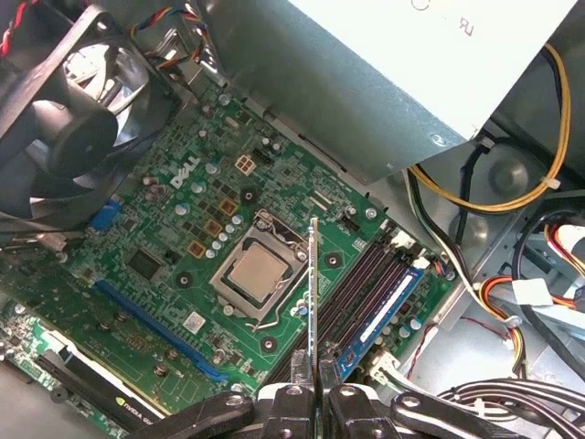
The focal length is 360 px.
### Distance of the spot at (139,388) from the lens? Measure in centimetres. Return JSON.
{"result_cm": 18.5}

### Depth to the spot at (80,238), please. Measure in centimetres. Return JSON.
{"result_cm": 24.9}

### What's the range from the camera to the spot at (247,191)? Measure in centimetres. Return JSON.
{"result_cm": 25.7}

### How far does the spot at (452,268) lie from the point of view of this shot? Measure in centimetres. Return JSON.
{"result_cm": 25.7}

